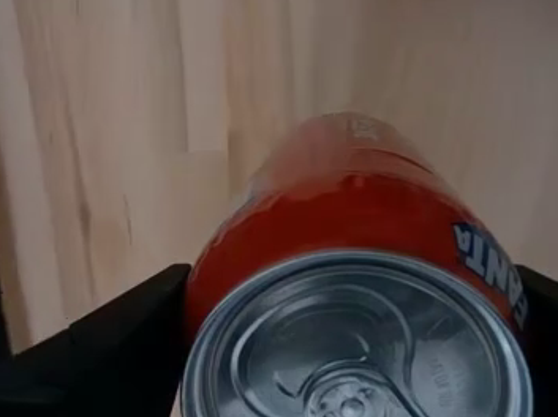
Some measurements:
**The orange-red can located at (343,232) — how much sideways and how much up or down to line up? I need it in inches. No need to be exact. Return JSON. Count left and down as positive.**
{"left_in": 0, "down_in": -1}

**I'd like the distance from the camera to the orange-red can located at (343,232). I need it in inches. No need to be exact. Return JSON.**
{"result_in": 3}

